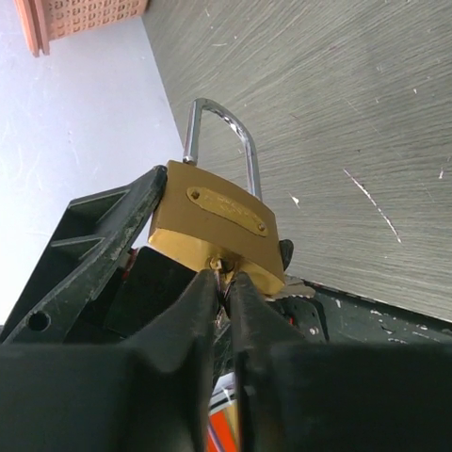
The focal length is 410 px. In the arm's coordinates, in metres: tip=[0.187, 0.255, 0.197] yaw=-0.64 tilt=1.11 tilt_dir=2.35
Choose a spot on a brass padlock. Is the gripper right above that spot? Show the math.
Brass padlock: pixel (213, 221)
Going straight down, the gripper lands at: (278, 258)
Offset right in the picture ~ -0.018 m
Offset up in the picture ~ 0.012 m
Picture right, in the arm's axes = (cos(yaw), sin(yaw)) = (cos(-0.64), sin(-0.64)) = (0.802, -0.597)
Picture up, in the arm's axes = (-sin(yaw), cos(yaw)) = (0.597, 0.802)
Move = offset right * picture right + offset up * picture up = -0.018 * (0.802, -0.597) + 0.012 * (0.597, 0.802) = (-0.007, 0.020) m
New position = tip + move = (0.187, 0.255) + (-0.007, 0.020) = (0.180, 0.275) m
Distance to move = sqrt((-0.007)**2 + 0.020**2) = 0.021 m
Lined up (within 0.02 m)? 0.021 >= 0.02, so no
